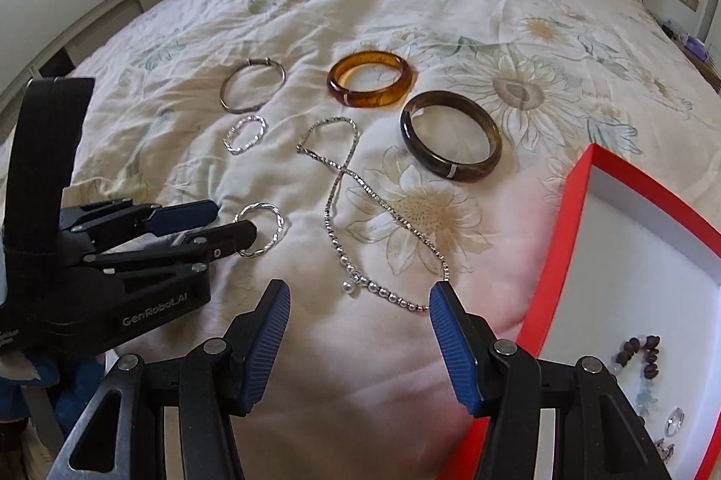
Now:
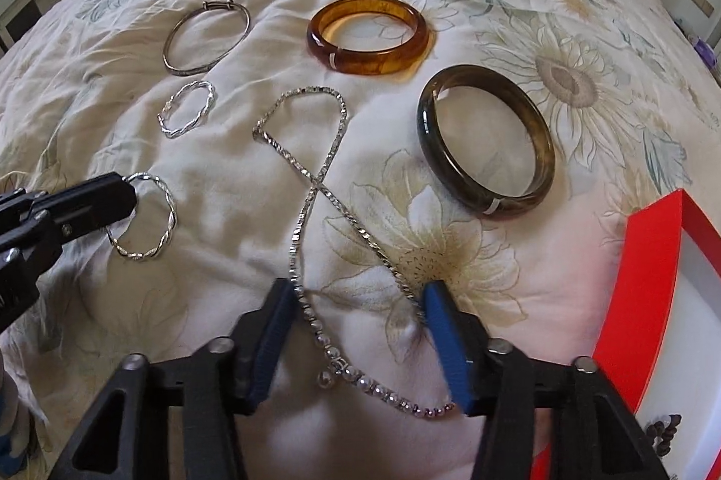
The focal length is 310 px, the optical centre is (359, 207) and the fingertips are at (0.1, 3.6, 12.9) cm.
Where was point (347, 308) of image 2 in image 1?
[361, 240]
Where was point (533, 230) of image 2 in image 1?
[490, 190]
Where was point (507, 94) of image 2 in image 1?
[465, 107]
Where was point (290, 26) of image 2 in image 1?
[314, 77]
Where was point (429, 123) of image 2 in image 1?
[408, 128]
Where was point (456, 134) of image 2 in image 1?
[427, 133]
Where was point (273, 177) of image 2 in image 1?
[312, 171]
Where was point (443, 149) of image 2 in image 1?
[418, 142]
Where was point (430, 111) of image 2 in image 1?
[407, 121]
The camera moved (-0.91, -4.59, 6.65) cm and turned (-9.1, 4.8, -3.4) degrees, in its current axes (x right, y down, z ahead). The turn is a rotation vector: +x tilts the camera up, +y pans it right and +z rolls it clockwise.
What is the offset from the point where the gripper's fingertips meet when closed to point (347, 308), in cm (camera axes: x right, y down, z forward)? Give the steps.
In image 1: (361, 240)
Lens distortion: small
Corrected for the turn = (361, 240) rotated by (9.1, -4.8, 3.4) degrees = (334, 190)
Parallax in y = 190 - 308 = -118 px
Pixels from centre = 190 - 207 = -17 px
Depth = (focal length * move down - pixels from centre * move ahead) / parallax = (310 * (-4.59) - (-17) * 6.65) / (-118) = (-1422.9 - (-113.05)) / (-118) = -1309.85 / (-118) = 11.1 cm
Right of the camera ≈ -0.5 cm
Down from the camera ≈ 3.8 cm
From the fingertips = (right, down, depth) - fingertips = (-0.5, 3.8, 11.1) - (0.1, 3.6, 12.9) = (-0.6, 0.2, -1.8) cm
Between the fingers? yes
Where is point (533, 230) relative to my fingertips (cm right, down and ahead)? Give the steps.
In image 1: (490, 190)
Lens distortion: noticeable, but triangulation still works here
Corrected for the turn = (490, 190) rotated by (9.1, -4.8, 3.4) degrees = (465, 148)
Parallax in y = 148 - 230 = -82 px
Pixels from centre = 148 - 207 = -59 px
Depth = (focal length * move down - pixels from centre * move ahead) / parallax = (310 * (-4.59) - (-59) * 6.65) / (-82) = (-1422.9 - (-392.35)) / (-82) = -1030.55 / (-82) = 12.6 cm
Right of the camera ≈ 8.0 cm
Down from the camera ≈ 1.1 cm
From the fingertips = (right, down, depth) - fingertips = (8.0, 1.1, 12.6) - (0.1, 3.6, 12.9) = (7.9, -2.5, -0.3) cm
Between the fingers? no
